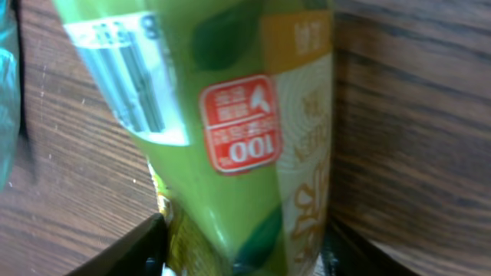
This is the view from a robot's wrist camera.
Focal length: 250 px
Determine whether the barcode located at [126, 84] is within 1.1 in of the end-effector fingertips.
No.
